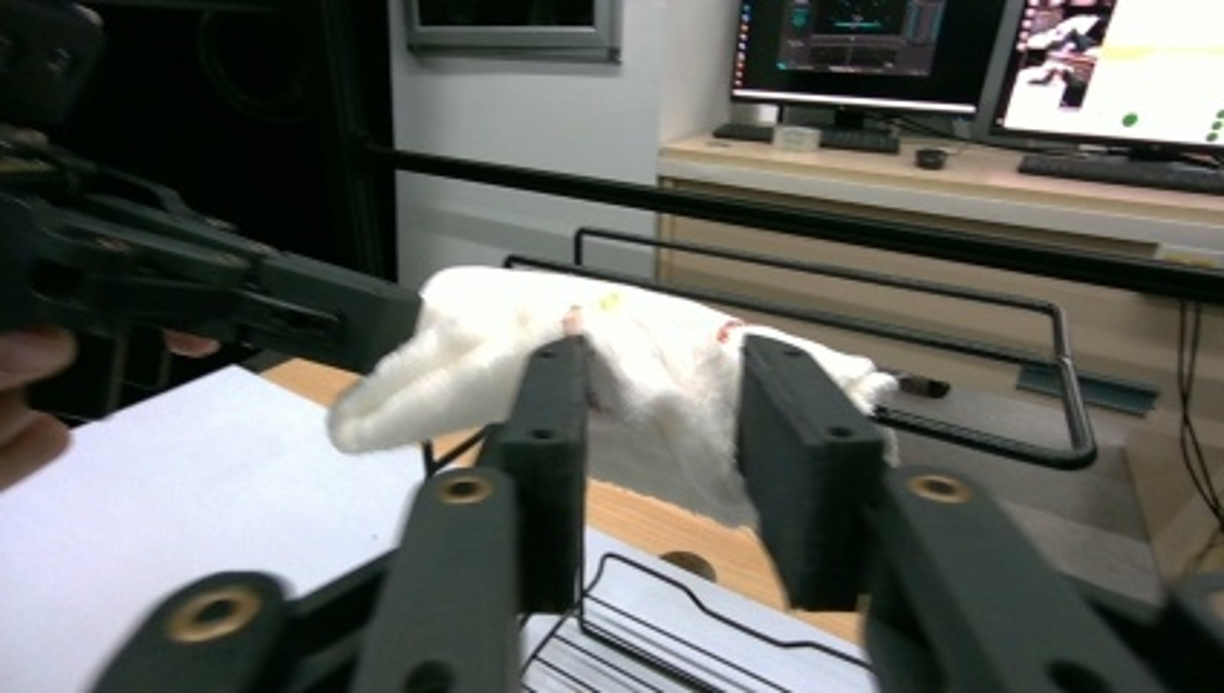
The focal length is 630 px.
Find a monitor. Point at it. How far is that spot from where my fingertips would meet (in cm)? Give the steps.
Where the fingertips would meet: at (660, 382), depth ≈ 11.2 cm
Monitor: at (853, 56), depth ≈ 154.2 cm
Ahead = object depth - fingertip depth = 154.2 - 11.2 = 143.0 cm
Right of the fingertips ≈ 59.0 cm
Down from the fingertips ≈ -72.3 cm
Distance = √(ahead² + right² + down²) = √(143.0² + 59.0² + (-72.3)²) = 170.8 cm
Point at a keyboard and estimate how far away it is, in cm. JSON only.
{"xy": [1150, 174], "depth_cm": 116.0}
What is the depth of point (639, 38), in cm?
136.0
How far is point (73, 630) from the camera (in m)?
0.393
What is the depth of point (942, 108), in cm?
147.3
